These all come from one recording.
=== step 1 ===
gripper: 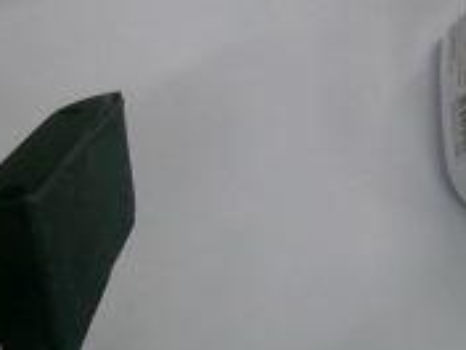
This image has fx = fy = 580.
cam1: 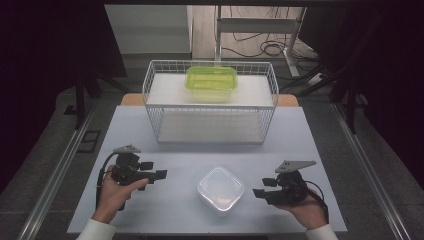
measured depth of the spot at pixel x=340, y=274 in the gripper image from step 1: 20.6 cm
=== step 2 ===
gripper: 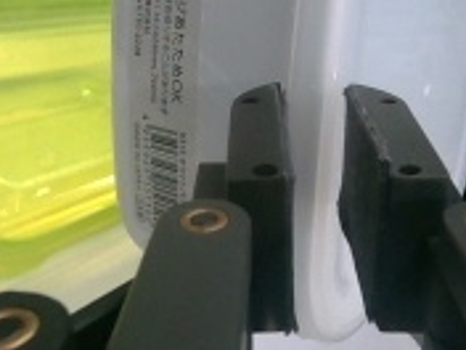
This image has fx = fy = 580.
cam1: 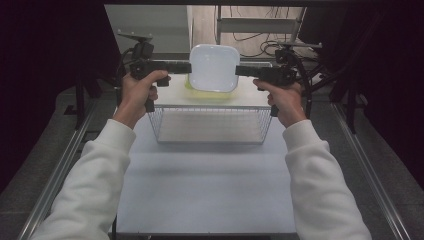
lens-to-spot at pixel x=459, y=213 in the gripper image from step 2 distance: 7.5 cm
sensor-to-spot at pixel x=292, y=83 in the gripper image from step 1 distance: 23.1 cm
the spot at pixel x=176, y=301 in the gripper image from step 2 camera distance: 6.1 cm
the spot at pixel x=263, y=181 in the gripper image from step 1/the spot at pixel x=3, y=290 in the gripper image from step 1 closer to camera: The spot at pixel x=3, y=290 in the gripper image from step 1
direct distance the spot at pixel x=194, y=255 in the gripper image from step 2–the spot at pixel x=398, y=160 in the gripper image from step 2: 3.3 cm
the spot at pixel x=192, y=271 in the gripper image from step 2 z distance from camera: 6.6 cm
